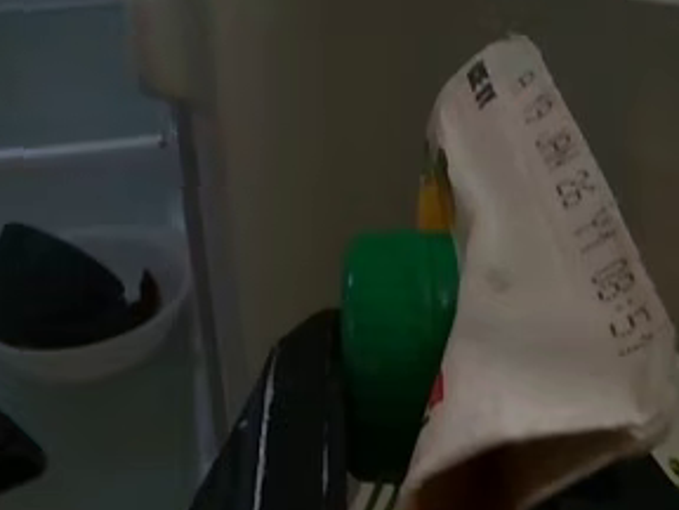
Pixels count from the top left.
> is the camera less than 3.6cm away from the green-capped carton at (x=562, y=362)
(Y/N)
N.
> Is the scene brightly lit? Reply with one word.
No
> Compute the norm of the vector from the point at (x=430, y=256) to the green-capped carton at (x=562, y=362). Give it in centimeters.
Estimated: 2.3cm.
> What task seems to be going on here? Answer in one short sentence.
A gripper seems to be handling a carton at an open fridge.
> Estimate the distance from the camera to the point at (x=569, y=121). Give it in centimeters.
Around 8.6cm.
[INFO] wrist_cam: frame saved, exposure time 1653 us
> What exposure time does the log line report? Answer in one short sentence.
The log reports an exposure time of 1653 us.
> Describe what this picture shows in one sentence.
A dim close-up shows a pale carton with a green cap and a printed date next to a dark gripper part, with a white bowl holding something dark on a shelf to the left.
